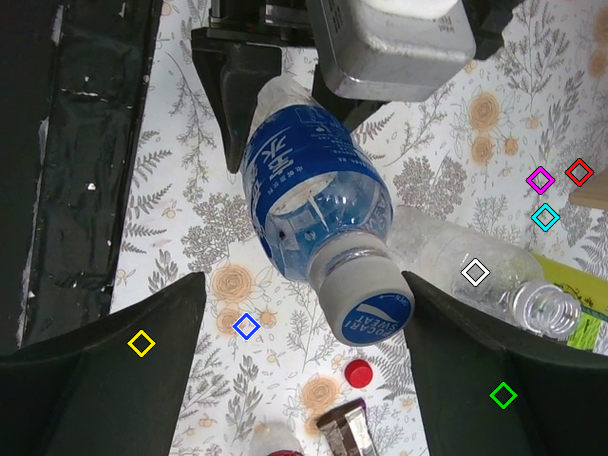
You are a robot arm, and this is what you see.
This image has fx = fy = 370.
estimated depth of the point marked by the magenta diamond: 445 millimetres
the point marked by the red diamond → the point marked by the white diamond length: 317 millimetres
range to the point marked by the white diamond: 256 millimetres
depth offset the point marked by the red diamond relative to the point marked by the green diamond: 387 millimetres
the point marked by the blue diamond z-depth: 390 millimetres
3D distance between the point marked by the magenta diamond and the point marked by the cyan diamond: 49 millimetres
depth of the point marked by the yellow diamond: 94 millimetres
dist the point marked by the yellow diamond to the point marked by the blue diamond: 306 millimetres
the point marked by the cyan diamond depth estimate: 459 millimetres
